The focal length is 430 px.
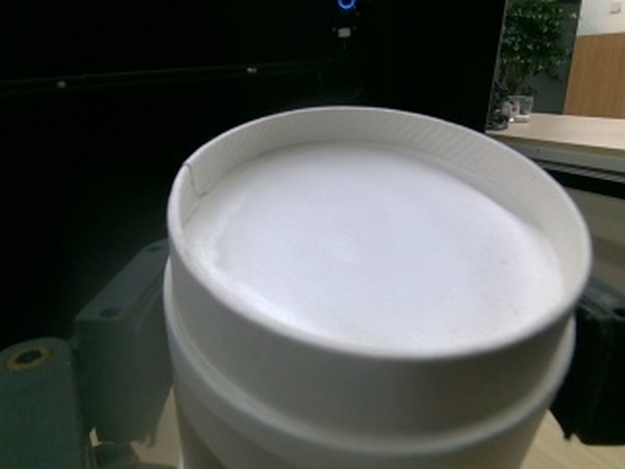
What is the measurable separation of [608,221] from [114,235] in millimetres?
1511

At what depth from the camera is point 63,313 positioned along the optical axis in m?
1.205

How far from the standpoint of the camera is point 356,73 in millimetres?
1432

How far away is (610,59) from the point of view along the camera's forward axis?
3529 millimetres

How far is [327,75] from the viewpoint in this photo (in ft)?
4.653

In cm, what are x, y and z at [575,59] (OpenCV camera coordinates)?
(234.0, -156.0, 379.8)

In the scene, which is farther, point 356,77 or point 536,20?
point 536,20

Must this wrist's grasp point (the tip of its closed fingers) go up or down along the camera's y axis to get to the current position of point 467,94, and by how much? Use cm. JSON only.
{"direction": "up", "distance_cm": 40.0}

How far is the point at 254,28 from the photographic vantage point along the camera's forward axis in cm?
126.5

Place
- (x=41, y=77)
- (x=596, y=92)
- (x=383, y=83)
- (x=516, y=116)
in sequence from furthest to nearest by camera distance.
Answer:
(x=596, y=92)
(x=516, y=116)
(x=383, y=83)
(x=41, y=77)

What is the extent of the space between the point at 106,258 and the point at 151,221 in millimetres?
165

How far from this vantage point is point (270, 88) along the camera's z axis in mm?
1334

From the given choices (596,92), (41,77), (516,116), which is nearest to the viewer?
(41,77)

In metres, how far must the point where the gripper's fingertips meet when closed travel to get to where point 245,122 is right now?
1.272

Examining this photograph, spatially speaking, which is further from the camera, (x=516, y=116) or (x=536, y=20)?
(x=536, y=20)

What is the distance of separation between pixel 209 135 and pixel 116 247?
428 millimetres

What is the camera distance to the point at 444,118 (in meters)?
1.256

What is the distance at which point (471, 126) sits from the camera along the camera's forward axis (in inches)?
48.06

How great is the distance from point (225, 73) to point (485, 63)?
0.731 m

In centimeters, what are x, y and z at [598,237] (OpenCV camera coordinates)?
(92.5, 0.9, 138.2)

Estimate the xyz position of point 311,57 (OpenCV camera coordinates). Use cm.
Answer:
(-0.4, -57.6, 137.9)

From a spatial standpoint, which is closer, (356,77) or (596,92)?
(356,77)

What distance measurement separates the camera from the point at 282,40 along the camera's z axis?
51.85 inches

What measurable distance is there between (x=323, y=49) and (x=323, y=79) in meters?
0.091

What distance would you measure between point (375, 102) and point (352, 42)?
0.222 metres

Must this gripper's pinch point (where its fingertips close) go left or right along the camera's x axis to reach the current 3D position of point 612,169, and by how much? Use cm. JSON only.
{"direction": "right", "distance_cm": 87.0}

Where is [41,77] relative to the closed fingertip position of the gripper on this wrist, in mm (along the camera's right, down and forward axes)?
(-679, -398, 921)
